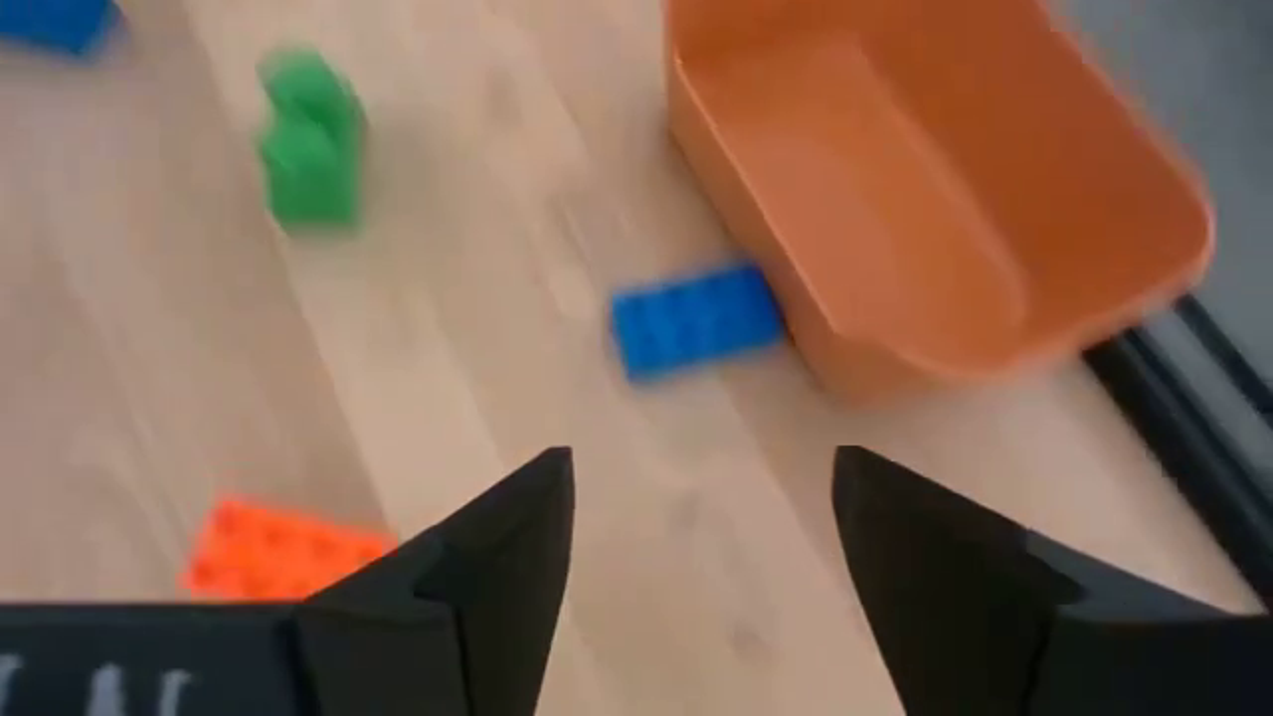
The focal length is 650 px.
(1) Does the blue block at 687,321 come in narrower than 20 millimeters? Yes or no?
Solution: No.
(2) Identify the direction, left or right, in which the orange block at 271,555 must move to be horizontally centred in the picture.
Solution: Right.
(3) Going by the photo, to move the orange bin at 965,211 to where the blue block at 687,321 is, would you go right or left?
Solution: Left.
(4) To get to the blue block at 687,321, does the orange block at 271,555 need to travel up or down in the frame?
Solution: Up.
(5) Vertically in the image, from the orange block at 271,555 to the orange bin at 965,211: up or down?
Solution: Up.
